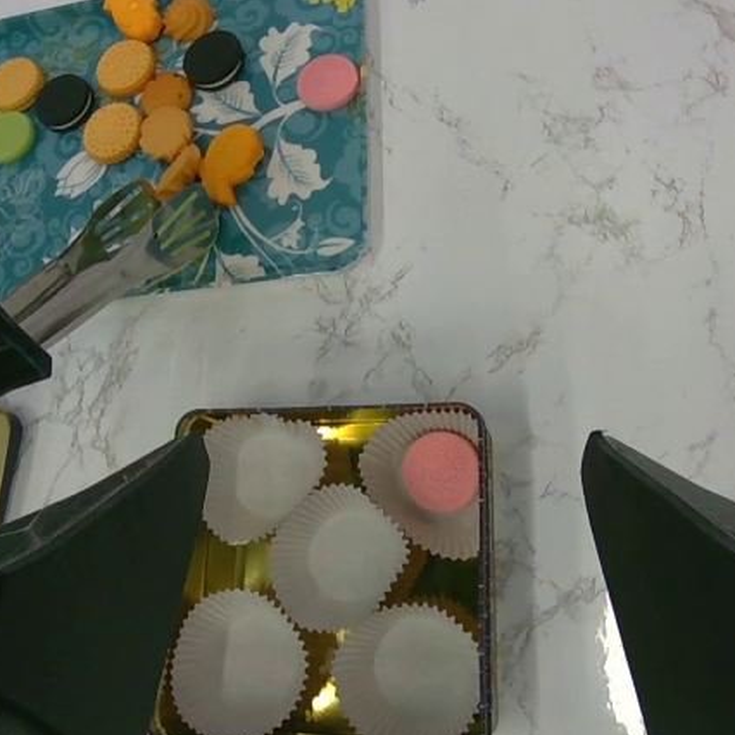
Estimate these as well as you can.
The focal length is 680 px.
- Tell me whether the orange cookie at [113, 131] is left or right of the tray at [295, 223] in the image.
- Left
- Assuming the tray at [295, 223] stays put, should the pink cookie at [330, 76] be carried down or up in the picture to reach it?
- Down
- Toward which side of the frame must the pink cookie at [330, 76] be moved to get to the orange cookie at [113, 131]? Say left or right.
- Left
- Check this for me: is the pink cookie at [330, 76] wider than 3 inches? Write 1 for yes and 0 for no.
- 0
